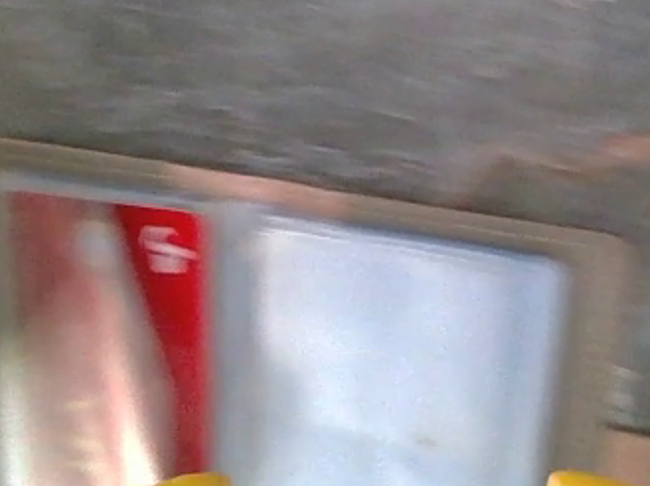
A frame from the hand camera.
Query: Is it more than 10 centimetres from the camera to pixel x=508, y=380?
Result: yes
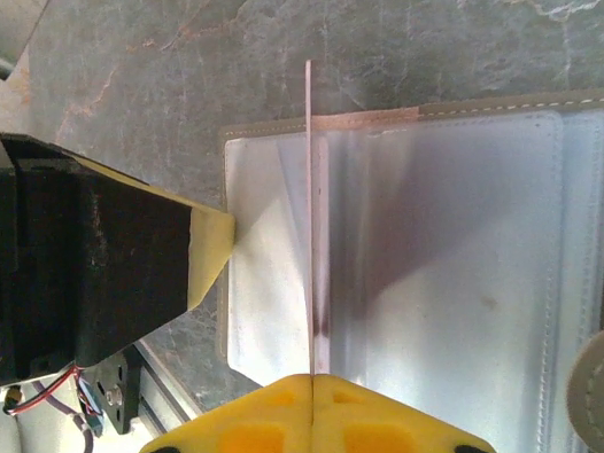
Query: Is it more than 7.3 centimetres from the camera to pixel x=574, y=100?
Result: yes
